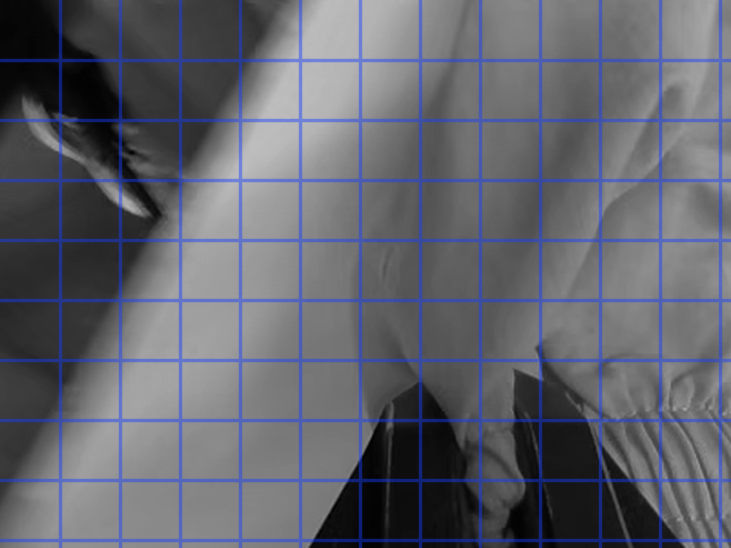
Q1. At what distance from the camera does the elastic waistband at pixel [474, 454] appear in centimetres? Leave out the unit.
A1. 6.9

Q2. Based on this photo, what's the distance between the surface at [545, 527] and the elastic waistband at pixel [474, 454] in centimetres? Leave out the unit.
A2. 1.0

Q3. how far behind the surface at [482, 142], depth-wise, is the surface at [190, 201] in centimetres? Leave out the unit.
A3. 7.3

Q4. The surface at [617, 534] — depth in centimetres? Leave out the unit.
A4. 6.1

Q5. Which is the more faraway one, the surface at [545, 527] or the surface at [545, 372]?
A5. surface at [545, 372]

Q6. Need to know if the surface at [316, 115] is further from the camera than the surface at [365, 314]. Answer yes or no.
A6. Yes

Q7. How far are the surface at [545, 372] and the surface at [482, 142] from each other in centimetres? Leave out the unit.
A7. 3.7

